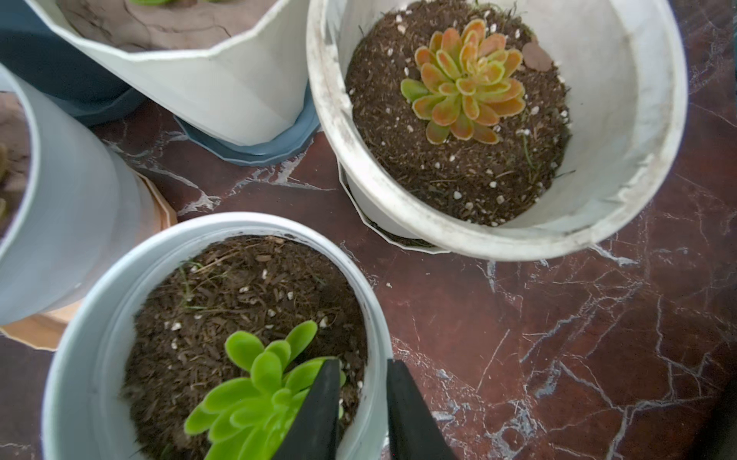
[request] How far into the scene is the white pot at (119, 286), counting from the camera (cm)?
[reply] It's roughly 11.2 centimetres from the lens.
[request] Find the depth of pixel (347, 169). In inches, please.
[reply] That's 3.9 inches.
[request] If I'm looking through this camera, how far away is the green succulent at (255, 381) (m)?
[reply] About 0.108 metres.
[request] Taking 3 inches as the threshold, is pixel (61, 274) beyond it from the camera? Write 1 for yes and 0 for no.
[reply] 1
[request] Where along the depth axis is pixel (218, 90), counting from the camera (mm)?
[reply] It's about 136 millimetres away.
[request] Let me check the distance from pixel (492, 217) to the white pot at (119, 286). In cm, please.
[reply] Close to 18.8 centimetres.
